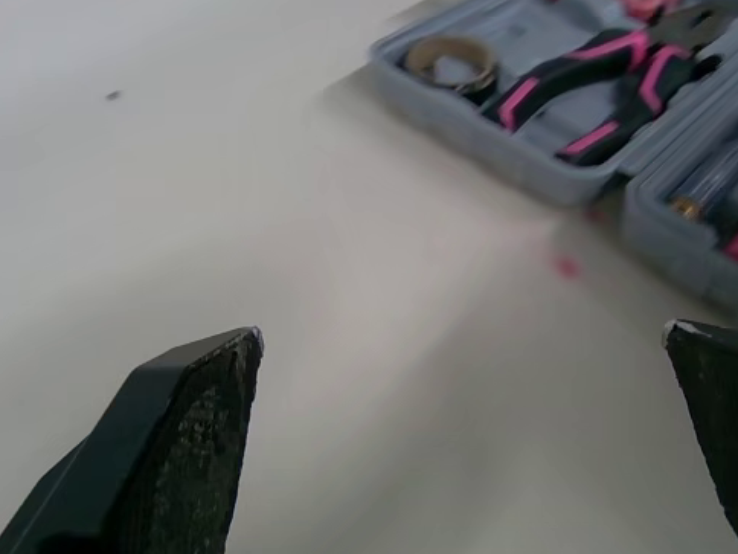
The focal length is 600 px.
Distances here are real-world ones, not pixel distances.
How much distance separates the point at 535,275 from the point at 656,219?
1.69 inches

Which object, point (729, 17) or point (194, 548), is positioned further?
point (729, 17)

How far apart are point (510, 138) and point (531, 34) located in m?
0.091

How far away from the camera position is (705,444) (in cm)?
8.7

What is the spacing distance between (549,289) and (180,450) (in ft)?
0.473

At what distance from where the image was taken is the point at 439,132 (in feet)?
0.777

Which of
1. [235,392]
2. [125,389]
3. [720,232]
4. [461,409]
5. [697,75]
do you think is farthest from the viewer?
[697,75]

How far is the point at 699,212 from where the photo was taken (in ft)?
0.637

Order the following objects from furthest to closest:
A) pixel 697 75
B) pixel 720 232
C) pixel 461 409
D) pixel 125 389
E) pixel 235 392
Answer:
pixel 697 75 > pixel 720 232 > pixel 461 409 > pixel 235 392 > pixel 125 389

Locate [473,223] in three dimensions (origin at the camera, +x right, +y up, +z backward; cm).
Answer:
(3.7, 1.8, -20.8)

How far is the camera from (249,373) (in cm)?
10.0

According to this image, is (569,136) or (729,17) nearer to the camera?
(569,136)

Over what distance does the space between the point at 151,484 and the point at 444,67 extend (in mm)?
220

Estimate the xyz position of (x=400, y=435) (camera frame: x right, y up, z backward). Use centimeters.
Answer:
(0.8, -4.2, -15.6)

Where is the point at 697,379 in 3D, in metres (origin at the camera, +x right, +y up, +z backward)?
(0.051, -0.016, -0.089)

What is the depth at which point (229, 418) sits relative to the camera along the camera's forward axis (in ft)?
0.287

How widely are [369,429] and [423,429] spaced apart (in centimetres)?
1.4

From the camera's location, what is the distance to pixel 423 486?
0.147m

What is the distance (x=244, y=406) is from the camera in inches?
3.78

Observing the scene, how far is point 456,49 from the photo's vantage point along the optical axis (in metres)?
0.255

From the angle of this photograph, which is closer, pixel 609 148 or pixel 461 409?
pixel 461 409

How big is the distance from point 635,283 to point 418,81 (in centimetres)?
11.4

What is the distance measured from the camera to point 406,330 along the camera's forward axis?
0.179m
